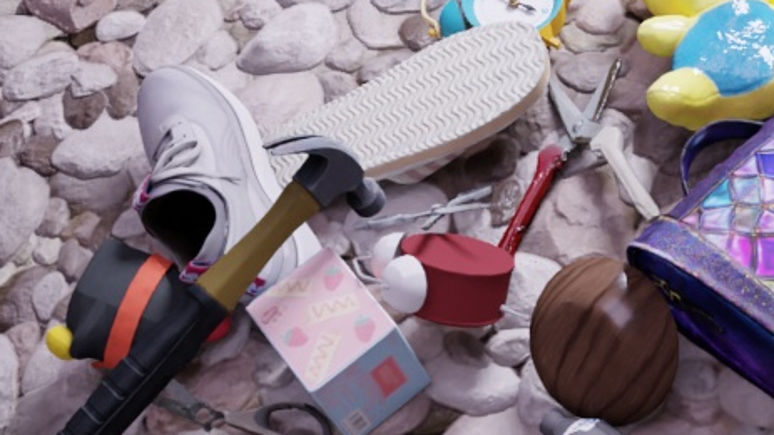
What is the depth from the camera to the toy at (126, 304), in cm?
117.4
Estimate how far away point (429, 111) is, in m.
1.203
